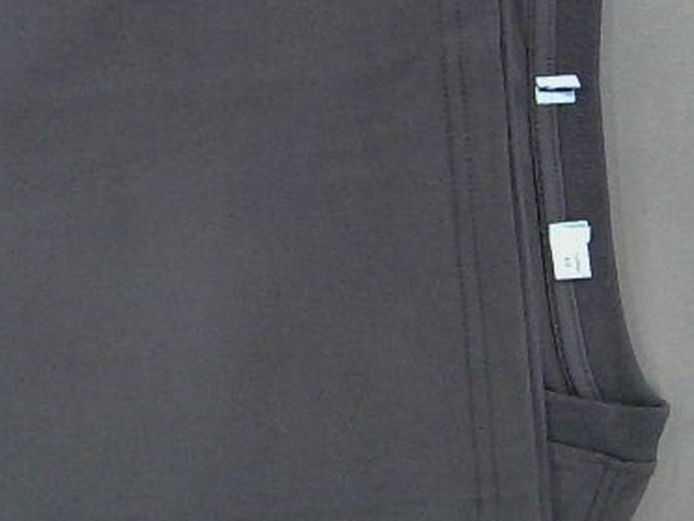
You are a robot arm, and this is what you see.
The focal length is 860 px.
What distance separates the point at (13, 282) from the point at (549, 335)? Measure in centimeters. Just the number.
19.8
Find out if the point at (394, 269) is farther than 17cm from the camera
yes
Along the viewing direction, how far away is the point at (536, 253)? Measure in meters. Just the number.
0.298
